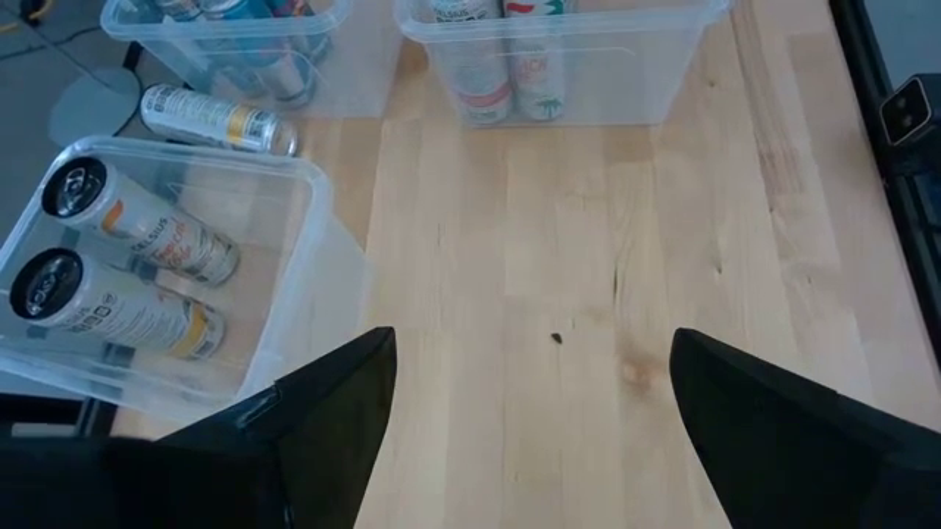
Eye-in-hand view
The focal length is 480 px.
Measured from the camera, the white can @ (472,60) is 40.1 cm away.
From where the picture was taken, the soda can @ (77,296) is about 32.3 cm away.
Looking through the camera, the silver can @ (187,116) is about 49.5 cm away.
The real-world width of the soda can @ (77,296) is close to 5.4 cm.
